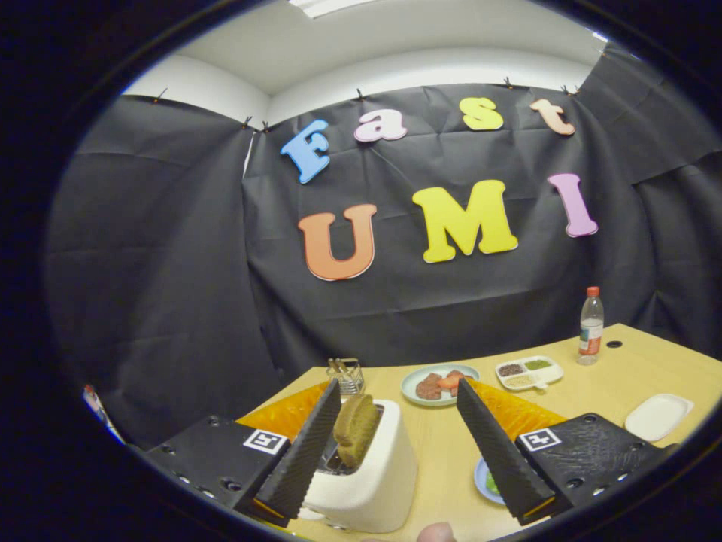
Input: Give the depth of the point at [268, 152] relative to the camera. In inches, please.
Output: Maybe 40.2 inches.
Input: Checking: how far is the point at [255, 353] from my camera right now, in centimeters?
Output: It's roughly 86.7 centimeters from the lens.
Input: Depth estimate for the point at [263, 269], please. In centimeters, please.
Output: I'd say 94.2 centimeters.
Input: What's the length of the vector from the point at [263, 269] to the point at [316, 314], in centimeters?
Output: Roughly 29.9 centimeters.
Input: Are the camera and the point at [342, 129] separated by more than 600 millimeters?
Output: yes
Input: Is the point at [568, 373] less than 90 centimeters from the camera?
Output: yes
